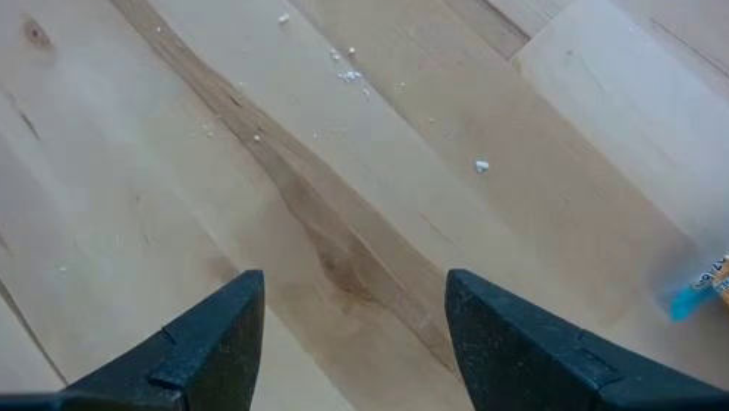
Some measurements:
**The spot at pixel (402, 222) — depth?**
The spot at pixel (402, 222) sits about 0.186 metres away.

**I need to know if the spot at pixel (415, 248) is closer than 0.3 metres to the camera. (Y/N)**
Y.

**Could you tell me how far apart the spot at pixel (536, 128) and the spot at pixel (402, 222) really are?**
About 0.062 metres.

